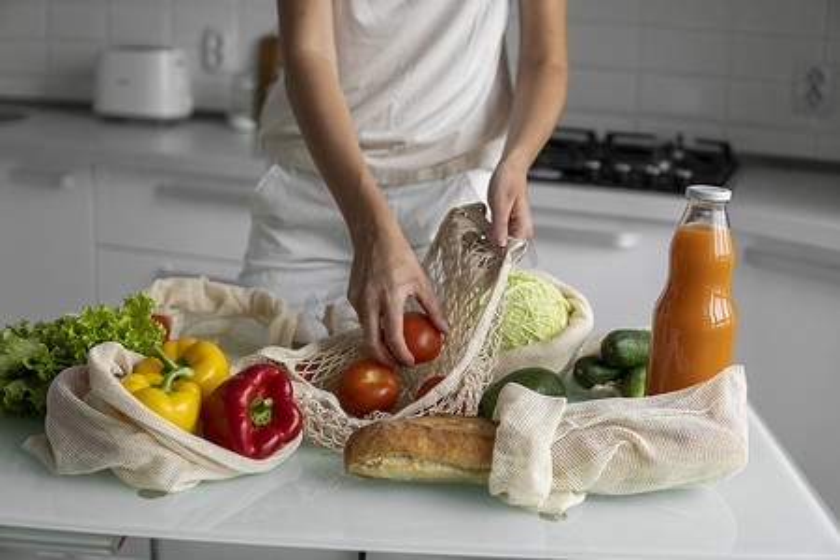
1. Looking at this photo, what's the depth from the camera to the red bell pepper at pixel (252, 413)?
1.51 meters
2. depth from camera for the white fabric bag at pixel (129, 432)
1.46 meters
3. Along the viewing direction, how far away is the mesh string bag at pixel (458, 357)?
1.58 meters
